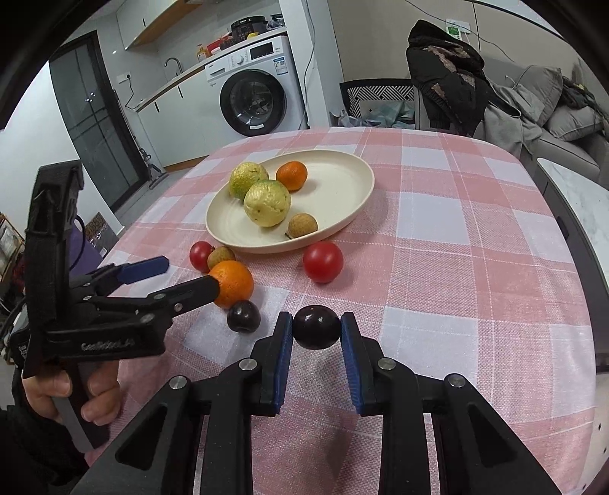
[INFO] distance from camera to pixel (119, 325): 3.4in.
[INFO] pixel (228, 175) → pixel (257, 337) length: 12.6in.
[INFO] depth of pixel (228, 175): 14.8in.
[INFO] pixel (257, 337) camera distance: 6.3in.
